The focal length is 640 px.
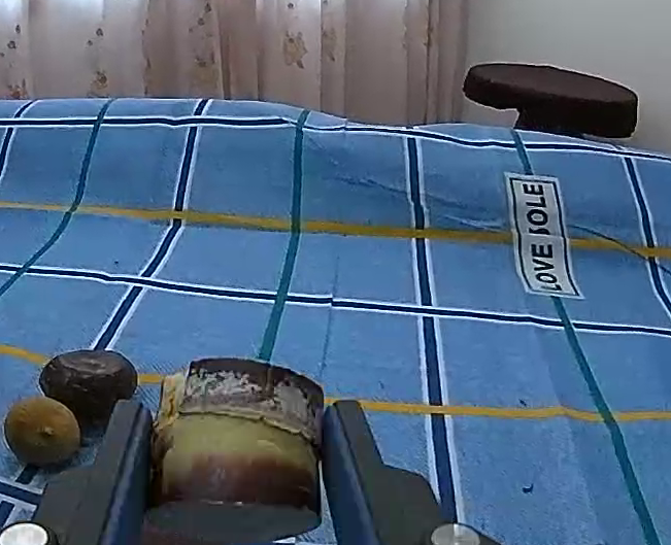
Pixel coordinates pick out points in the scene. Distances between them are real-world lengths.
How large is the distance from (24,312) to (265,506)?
25.1cm

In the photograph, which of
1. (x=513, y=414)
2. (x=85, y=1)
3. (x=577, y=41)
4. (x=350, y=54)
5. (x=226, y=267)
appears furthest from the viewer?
(x=577, y=41)

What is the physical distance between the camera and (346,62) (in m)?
2.054

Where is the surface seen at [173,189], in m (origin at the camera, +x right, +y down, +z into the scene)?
(-0.108, -0.056, 0.414)

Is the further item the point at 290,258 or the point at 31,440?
the point at 290,258

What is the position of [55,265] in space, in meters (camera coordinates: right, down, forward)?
(-0.166, -0.004, 0.352)

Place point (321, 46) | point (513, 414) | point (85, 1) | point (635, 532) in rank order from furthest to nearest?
point (321, 46)
point (85, 1)
point (513, 414)
point (635, 532)

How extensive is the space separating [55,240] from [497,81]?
1842mm

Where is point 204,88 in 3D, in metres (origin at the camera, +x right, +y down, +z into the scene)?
(-0.306, -0.443, 1.451)

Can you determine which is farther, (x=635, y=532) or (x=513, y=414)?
(x=513, y=414)

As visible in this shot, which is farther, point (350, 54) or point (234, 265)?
point (350, 54)

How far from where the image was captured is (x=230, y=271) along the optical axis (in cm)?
35.2

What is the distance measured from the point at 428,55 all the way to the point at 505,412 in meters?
2.243

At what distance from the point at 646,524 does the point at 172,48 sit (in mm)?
1448

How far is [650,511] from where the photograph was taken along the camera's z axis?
204mm

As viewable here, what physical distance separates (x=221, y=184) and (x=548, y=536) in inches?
11.93

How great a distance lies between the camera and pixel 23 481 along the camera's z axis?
203 mm

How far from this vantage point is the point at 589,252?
1.248ft

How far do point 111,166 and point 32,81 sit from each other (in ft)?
3.067

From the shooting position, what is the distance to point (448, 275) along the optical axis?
363mm

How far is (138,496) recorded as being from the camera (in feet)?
0.317

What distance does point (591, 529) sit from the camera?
19.8 cm

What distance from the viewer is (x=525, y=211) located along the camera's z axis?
389 millimetres
